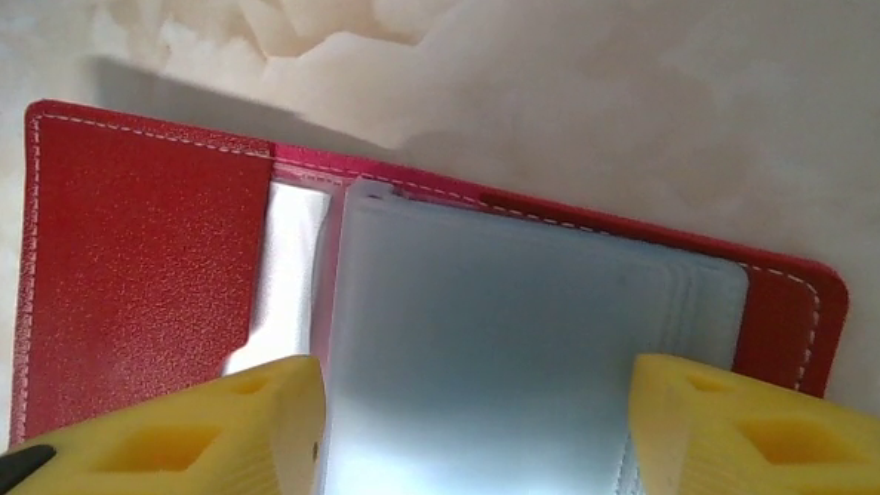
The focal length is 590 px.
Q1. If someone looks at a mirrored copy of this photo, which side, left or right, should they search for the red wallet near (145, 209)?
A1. right

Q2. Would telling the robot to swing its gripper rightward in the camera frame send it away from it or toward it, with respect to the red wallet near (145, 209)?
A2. away from it

